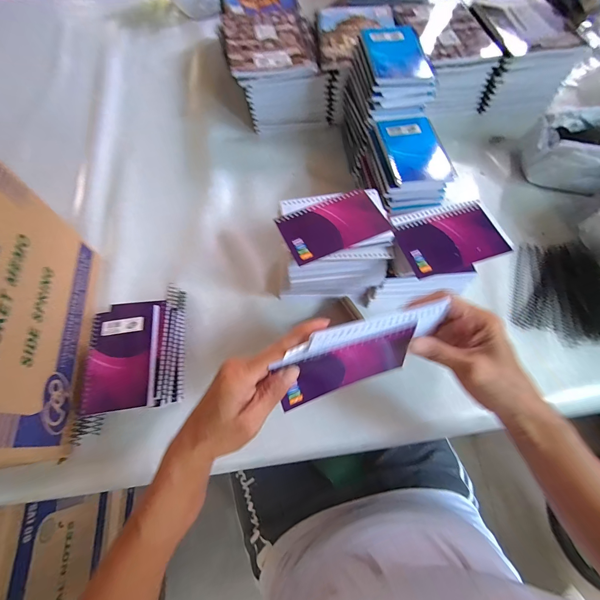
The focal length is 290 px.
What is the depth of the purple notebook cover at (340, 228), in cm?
36.1
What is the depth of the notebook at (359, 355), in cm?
26.4
